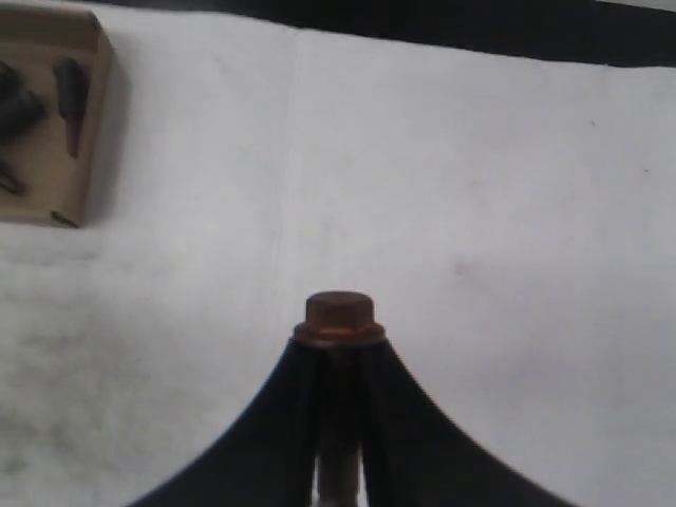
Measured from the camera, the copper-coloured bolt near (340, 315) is 0.11 m away.
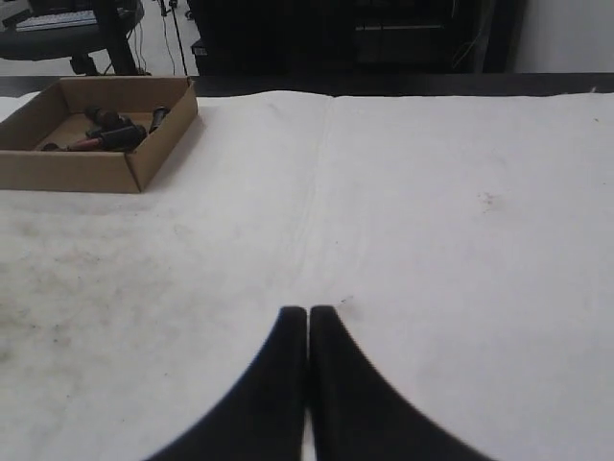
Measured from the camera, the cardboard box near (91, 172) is 0.38 m away.
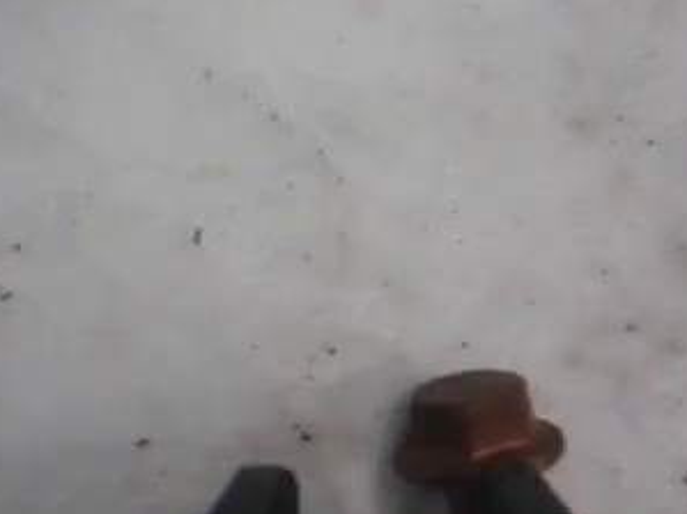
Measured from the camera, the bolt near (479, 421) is 0.13 m away.
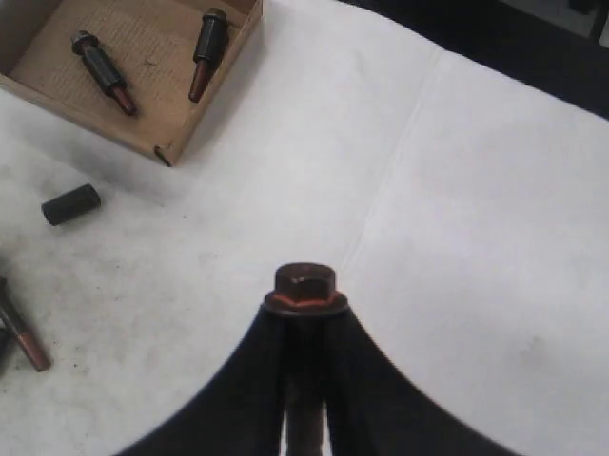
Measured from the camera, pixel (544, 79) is 0.38 m away.
